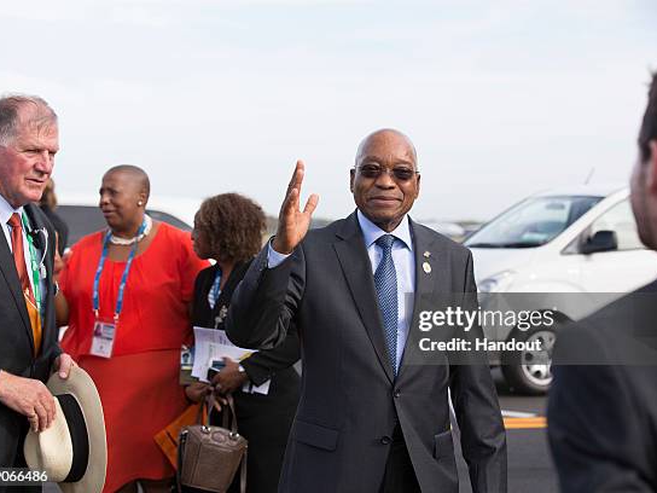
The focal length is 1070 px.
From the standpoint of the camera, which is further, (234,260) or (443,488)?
(234,260)

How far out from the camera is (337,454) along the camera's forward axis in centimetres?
349

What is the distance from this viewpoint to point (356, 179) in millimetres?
3816

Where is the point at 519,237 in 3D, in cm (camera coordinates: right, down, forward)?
(196, -9, 1091)

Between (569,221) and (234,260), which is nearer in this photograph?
(234,260)

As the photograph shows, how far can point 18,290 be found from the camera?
3.61m

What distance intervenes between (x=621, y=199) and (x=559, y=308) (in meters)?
1.30

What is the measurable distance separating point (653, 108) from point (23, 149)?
2.61 metres

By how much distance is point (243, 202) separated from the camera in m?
5.50

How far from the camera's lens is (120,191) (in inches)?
221

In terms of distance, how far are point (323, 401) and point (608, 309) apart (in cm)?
199

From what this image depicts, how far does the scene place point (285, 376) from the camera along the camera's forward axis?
5.22 m

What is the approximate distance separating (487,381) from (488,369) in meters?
0.04

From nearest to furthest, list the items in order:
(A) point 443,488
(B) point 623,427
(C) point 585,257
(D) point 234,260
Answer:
1. (B) point 623,427
2. (A) point 443,488
3. (D) point 234,260
4. (C) point 585,257

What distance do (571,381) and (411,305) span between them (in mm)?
2053

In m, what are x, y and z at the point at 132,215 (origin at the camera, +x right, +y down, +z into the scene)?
(-1.02, -0.16, 5.57)

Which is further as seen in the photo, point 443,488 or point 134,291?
point 134,291

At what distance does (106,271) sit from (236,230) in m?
0.69

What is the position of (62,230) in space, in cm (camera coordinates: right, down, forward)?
(-201, -12, 810)

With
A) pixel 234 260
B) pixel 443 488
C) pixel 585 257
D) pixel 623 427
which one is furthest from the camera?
pixel 585 257

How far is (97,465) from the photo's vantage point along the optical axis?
3853mm

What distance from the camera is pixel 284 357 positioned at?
5014 millimetres

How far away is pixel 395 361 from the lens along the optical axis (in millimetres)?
3566
